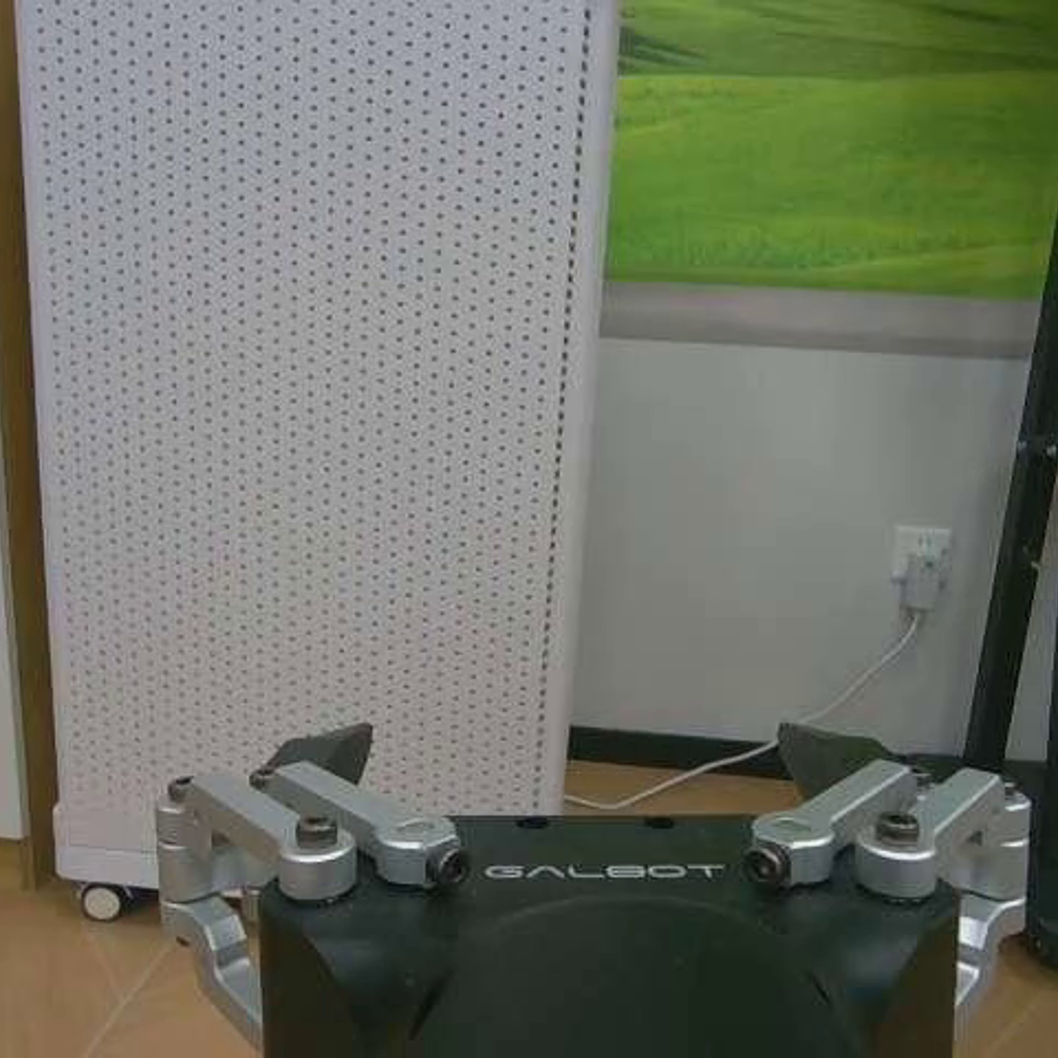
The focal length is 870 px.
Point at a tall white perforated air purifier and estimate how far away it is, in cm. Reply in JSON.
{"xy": [311, 397], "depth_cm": 83.2}
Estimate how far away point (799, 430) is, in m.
1.31
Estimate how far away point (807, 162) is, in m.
1.23
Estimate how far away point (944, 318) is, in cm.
126.0
